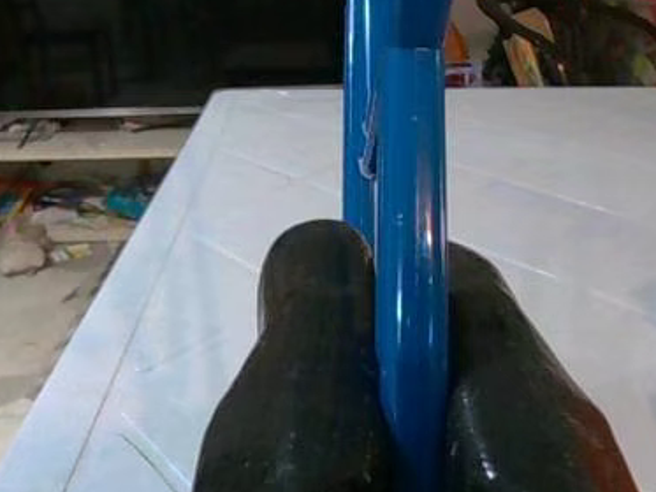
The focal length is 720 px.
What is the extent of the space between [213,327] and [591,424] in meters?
0.277

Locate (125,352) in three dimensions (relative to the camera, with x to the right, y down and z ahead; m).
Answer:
(-0.087, 0.045, 0.311)

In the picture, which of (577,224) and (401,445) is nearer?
(401,445)

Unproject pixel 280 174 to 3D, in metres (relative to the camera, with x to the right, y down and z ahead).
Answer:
(-0.035, -0.053, 0.529)

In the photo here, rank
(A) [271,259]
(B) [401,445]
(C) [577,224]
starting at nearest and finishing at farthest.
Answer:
(B) [401,445], (A) [271,259], (C) [577,224]

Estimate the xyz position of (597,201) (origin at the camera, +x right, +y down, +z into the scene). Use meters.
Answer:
(0.180, -0.030, 0.477)

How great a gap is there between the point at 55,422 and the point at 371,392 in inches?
9.18

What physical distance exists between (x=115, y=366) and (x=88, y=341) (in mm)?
26

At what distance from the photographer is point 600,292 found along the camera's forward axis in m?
0.360

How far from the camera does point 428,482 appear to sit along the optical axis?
2.51 inches

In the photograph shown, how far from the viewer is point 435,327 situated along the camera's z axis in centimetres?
6.6

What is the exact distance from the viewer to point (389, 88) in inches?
2.82

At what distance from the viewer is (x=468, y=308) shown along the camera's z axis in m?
0.074

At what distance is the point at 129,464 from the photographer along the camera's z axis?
246 millimetres

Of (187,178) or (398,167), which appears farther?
(187,178)

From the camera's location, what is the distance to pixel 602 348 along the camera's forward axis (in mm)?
313

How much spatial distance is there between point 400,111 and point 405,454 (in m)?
0.032

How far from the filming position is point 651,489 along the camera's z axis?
9.27 inches

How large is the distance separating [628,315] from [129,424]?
23.0cm

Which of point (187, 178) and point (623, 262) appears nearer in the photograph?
point (623, 262)

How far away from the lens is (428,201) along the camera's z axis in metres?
0.068

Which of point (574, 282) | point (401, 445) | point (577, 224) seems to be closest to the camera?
point (401, 445)

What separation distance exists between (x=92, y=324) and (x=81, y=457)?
92 millimetres
